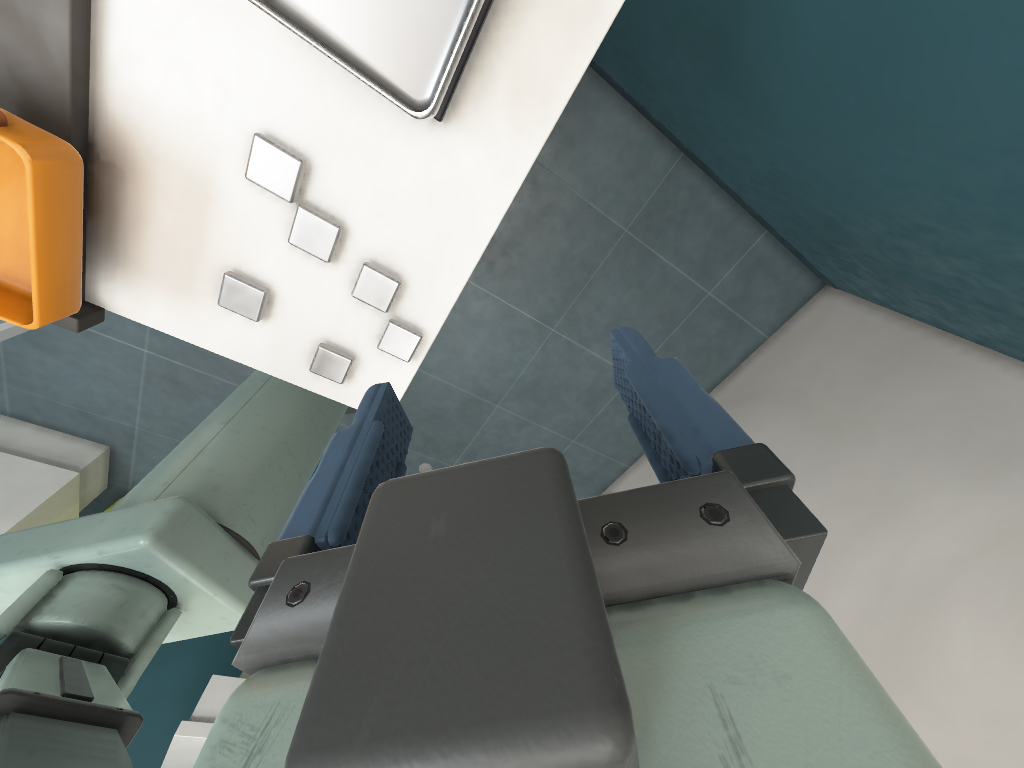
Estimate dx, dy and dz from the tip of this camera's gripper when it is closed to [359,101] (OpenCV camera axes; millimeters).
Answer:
(-109, -208, 107)

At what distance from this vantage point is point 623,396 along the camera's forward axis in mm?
146

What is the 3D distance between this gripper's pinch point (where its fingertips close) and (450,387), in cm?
129.4

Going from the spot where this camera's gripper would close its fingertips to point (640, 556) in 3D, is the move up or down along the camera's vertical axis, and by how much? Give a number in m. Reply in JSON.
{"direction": "down", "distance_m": 0.030}

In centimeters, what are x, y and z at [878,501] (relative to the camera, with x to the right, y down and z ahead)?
(94.7, 30.4, 92.9)

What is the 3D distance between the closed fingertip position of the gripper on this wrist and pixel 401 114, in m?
0.246

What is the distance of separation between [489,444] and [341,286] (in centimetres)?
132.1

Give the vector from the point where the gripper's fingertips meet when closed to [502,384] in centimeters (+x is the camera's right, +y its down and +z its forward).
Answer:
(-3.5, 0.3, 127.9)

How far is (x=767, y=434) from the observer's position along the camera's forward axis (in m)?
1.246

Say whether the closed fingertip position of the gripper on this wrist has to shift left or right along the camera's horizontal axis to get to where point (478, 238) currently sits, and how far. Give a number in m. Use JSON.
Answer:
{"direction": "left", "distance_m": 0.027}

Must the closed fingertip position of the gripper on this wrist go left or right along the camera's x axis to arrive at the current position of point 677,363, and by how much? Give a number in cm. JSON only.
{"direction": "right", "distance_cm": 5.7}

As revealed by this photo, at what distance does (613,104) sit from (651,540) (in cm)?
122.2

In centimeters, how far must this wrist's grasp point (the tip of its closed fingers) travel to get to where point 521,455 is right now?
10.4

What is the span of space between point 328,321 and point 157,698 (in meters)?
2.421

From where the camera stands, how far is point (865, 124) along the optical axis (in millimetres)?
490

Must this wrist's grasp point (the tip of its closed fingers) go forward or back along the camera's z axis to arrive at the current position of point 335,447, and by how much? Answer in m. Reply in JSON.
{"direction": "back", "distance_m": 0.037}

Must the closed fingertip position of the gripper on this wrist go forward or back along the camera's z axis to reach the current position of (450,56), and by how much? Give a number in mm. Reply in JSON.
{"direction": "forward", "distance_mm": 22}

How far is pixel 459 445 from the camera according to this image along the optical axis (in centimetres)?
159.9

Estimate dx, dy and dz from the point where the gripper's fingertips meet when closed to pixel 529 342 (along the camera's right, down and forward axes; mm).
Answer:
(69, -154, 1184)

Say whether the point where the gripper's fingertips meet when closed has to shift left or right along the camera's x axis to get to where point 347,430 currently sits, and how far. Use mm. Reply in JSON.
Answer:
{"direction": "left", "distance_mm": 55}
